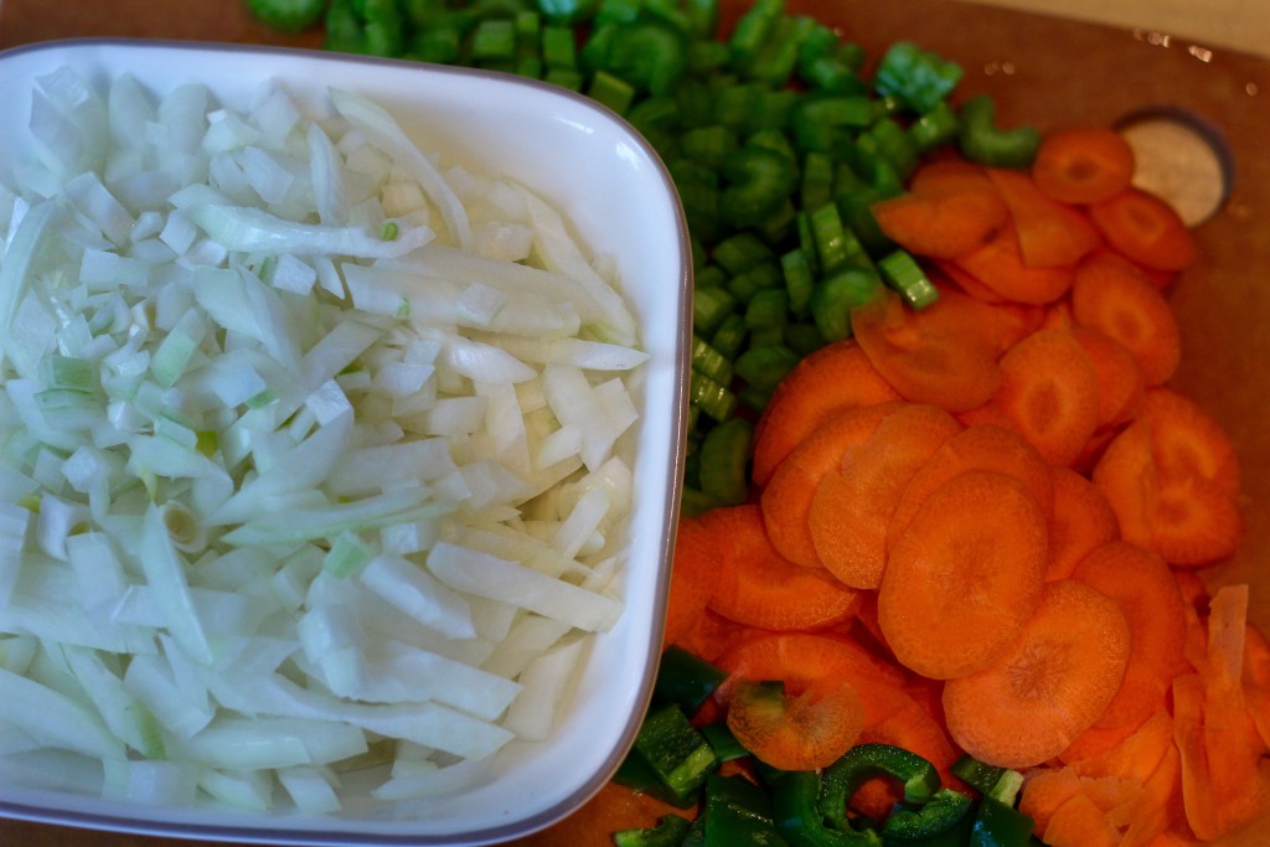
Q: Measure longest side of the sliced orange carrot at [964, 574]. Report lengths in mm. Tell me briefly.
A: About 38 mm.
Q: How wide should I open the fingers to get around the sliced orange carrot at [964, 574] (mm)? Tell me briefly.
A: Best guess: 27 mm.
